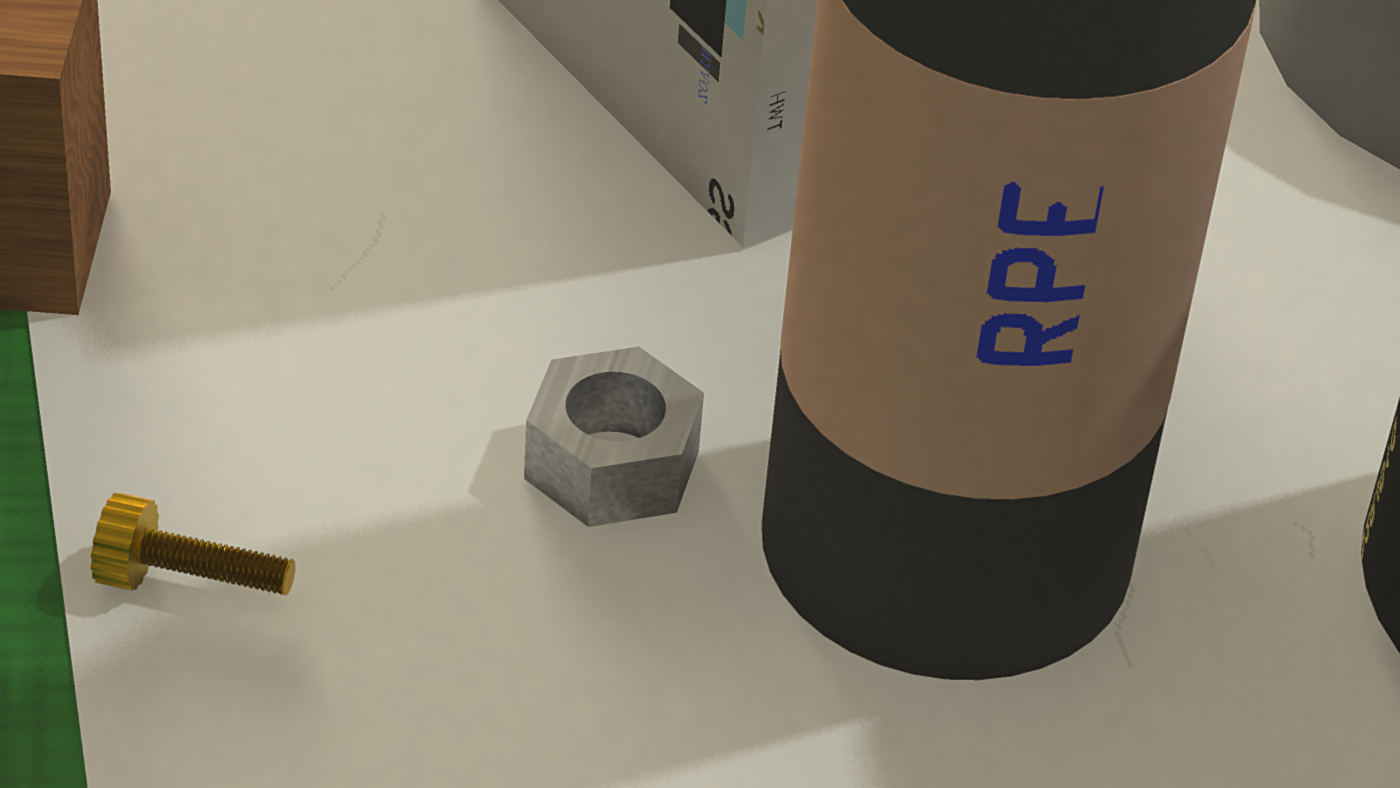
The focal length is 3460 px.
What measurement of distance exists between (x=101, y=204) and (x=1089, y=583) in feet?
0.612

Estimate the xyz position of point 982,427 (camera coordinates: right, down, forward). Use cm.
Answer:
(4.1, 0.5, 49.8)

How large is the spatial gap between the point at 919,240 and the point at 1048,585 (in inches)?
2.82

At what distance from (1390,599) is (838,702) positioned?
3.45 inches

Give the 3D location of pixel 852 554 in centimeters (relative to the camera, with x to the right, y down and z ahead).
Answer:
(2.3, 2.4, 52.5)

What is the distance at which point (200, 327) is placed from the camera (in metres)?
0.583

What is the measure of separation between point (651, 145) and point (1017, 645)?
0.441ft

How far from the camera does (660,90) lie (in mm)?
610

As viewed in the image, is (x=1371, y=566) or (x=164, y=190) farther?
(x=164, y=190)

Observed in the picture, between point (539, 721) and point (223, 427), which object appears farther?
point (223, 427)

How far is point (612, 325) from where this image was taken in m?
0.589

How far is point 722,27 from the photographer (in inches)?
22.97

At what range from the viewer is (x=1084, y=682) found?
1.762 feet

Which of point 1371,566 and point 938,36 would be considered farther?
point 1371,566

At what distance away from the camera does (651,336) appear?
1.929 feet

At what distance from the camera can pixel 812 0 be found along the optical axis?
0.575 m

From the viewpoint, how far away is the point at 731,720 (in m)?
0.527
